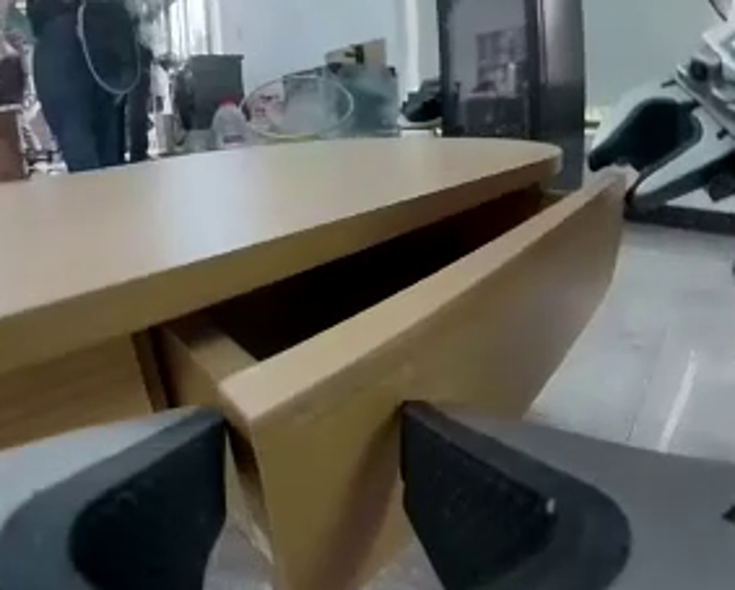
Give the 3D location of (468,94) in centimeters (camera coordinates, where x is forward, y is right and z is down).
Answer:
(123.2, 36.9, -67.6)

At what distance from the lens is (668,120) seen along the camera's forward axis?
281 millimetres

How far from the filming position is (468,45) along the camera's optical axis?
114.5 cm

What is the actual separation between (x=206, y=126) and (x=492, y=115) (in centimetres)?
233.3

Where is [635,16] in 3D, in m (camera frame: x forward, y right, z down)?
(1.436, 1.363, -1.256)

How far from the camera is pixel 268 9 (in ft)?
9.006

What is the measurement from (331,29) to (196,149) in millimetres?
1335

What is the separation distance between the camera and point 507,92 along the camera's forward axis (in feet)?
3.702

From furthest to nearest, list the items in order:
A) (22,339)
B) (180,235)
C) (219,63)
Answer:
(219,63) > (180,235) > (22,339)

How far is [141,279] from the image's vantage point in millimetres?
97

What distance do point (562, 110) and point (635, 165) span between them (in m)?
1.071

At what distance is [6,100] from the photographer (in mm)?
2810

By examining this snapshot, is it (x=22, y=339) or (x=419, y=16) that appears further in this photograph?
(x=419, y=16)

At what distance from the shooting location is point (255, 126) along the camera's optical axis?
2.307 meters

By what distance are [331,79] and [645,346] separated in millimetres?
1821

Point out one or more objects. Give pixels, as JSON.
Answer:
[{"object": "panel", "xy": [419, 336]}]

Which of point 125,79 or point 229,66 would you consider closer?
point 125,79

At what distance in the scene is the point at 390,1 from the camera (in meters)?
2.029
